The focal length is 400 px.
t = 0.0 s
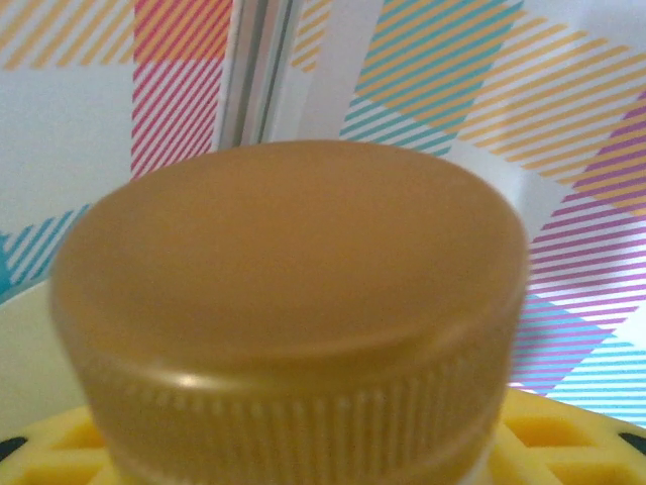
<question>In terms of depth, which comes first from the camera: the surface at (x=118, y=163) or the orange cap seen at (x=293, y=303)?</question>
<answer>orange cap seen at (x=293, y=303)</answer>
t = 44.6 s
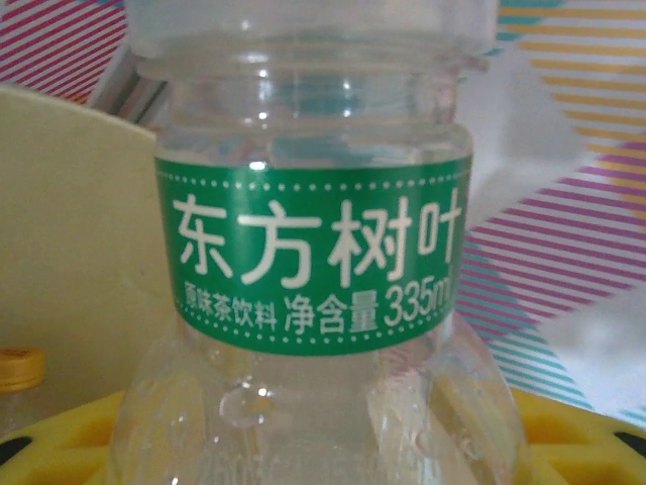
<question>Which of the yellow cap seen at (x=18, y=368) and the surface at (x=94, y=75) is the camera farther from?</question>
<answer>surface at (x=94, y=75)</answer>
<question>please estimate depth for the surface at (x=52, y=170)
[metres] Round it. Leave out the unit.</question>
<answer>0.15</answer>
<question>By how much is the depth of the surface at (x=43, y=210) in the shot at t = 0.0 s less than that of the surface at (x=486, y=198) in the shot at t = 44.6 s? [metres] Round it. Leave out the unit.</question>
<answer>0.05</answer>
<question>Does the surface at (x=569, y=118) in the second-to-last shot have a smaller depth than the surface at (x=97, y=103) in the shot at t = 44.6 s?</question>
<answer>yes</answer>
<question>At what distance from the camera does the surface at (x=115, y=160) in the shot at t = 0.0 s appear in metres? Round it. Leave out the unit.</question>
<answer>0.25</answer>
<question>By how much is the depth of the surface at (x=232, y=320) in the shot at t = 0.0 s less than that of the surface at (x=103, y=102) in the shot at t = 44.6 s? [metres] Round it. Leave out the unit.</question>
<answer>0.29</answer>
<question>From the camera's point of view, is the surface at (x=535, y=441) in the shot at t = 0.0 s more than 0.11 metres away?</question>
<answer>no</answer>
